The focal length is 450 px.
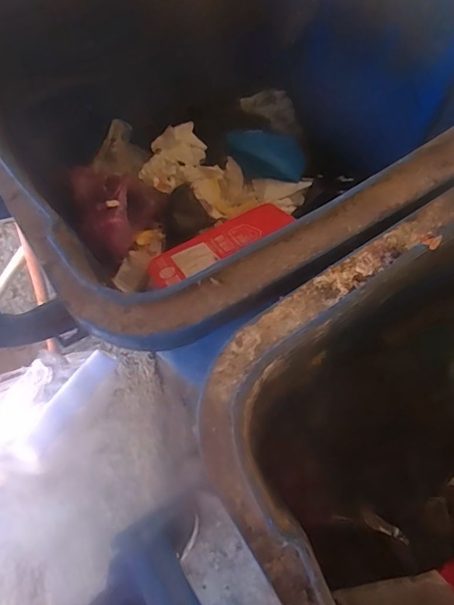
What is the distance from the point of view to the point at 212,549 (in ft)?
3.732

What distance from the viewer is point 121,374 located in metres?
1.282

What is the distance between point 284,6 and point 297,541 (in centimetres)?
83.9

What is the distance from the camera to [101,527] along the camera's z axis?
1096 millimetres

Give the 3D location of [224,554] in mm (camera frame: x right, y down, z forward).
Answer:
(-5, 637, 1136)

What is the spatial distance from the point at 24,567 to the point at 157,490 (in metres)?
0.345

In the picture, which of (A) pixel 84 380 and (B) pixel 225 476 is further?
(A) pixel 84 380

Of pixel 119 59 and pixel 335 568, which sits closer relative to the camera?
pixel 335 568

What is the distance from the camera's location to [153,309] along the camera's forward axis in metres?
0.358

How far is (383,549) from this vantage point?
66.0 centimetres

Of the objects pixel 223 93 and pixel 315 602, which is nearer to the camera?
pixel 315 602

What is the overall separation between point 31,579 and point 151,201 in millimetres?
922

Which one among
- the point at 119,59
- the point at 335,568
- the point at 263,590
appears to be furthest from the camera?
the point at 263,590

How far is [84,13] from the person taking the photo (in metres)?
0.657

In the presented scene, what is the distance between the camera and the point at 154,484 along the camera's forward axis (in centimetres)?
113.9

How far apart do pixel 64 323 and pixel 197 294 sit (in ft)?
0.386

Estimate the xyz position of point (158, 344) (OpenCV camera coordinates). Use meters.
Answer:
(-0.056, 0.034, 0.365)

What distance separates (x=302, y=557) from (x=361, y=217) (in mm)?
267

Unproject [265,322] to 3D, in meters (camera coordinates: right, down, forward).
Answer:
(0.030, 0.016, 0.353)

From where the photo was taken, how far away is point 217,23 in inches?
31.03

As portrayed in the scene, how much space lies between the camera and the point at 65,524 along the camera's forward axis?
1097 millimetres

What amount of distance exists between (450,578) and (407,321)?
363 millimetres

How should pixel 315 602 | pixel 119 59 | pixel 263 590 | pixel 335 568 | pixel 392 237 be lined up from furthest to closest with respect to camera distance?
pixel 263 590
pixel 119 59
pixel 335 568
pixel 392 237
pixel 315 602
